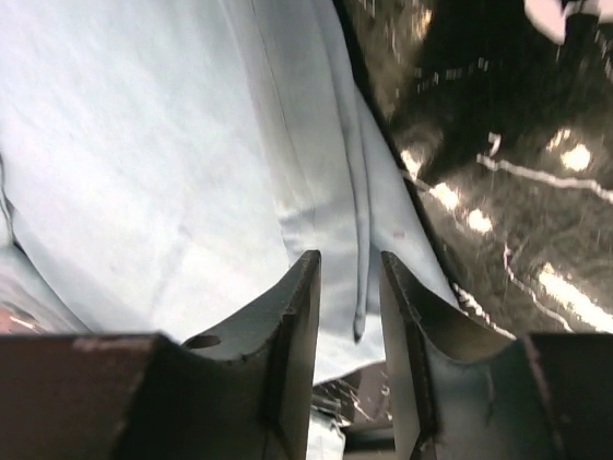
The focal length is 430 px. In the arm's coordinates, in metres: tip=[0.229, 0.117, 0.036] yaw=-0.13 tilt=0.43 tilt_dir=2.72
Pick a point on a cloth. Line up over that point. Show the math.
Cloth: at (190, 137)
Going straight down, the gripper lands at: (367, 230)
Gap right in the image ≈ -0.082 m
Gap up in the image ≈ 0.017 m
Image right, in the arm's axes = (cos(yaw), sin(yaw)) = (cos(-0.13), sin(-0.13)) = (0.992, -0.130)
Image up, in the arm's axes = (-sin(yaw), cos(yaw)) = (0.130, 0.992)
Move = gap right × image right + gap up × image up = -0.082 × (0.992, -0.130) + 0.017 × (0.130, 0.992) = (-0.079, 0.028) m
Target = tip + move = (0.229, 0.117) + (-0.079, 0.028) = (0.150, 0.145) m
Length of the move = √((-0.079)² + 0.028²) = 0.084 m
Already lined up (within 0.02 m)? 0.084 ≥ 0.02, so no
